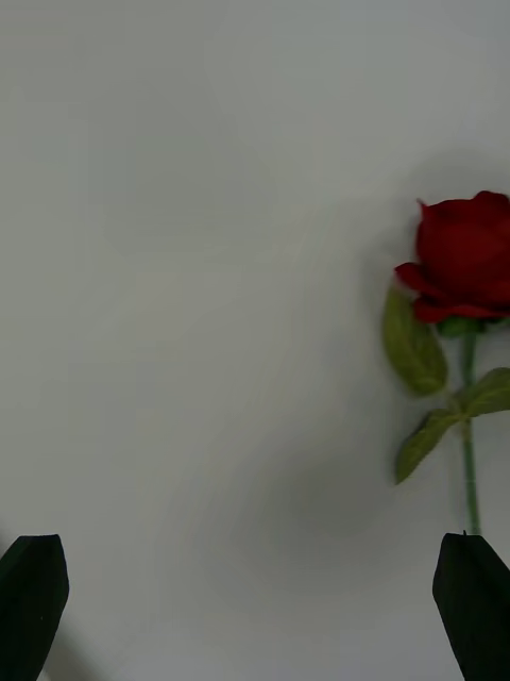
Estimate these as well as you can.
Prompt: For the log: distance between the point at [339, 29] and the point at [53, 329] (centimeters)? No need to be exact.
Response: Around 24 cm.

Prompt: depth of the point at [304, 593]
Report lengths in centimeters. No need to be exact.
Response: Around 27 cm.

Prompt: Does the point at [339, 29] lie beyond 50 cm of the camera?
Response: No.

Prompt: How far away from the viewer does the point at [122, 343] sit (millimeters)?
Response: Around 237 mm.

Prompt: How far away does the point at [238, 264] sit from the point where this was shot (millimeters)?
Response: Around 245 mm.

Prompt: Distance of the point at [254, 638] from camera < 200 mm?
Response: No.

